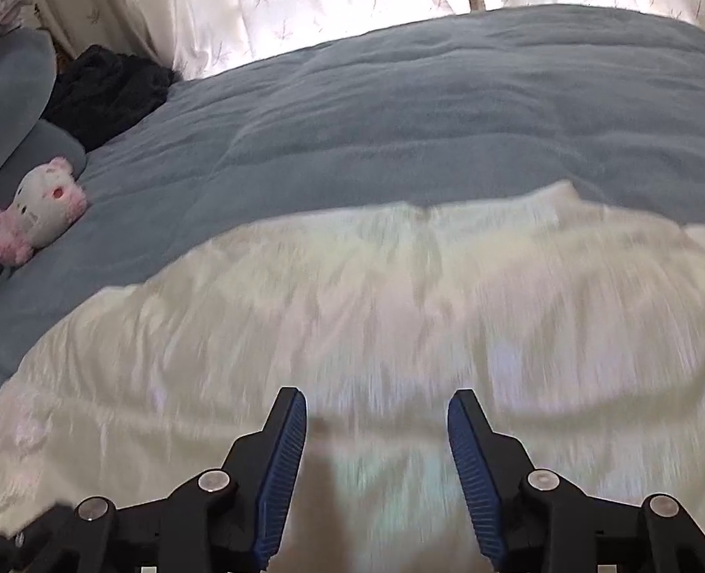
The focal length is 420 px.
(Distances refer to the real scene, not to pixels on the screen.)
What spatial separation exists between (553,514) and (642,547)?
0.019 meters

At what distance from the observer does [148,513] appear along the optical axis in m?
0.063

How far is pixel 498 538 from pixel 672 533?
0.032m

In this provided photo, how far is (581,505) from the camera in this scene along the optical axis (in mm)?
59

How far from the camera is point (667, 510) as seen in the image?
0.170ft

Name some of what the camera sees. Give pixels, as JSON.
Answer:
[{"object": "pink-and-white plush toy", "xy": [39, 214]}, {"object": "grey-blue bed", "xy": [458, 105]}]

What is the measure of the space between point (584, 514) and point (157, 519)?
0.076 metres

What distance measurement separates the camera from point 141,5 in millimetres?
1266

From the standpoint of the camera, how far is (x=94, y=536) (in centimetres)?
5.2

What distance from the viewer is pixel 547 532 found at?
0.181 feet

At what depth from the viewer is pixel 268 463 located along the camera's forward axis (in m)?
0.078

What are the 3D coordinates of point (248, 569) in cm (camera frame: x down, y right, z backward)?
(4.6, -1.8, -5.6)

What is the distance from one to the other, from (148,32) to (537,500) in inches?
75.02

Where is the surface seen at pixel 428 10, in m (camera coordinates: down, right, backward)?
(-0.893, 0.237, -1.129)

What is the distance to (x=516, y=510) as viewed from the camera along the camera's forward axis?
6.3cm
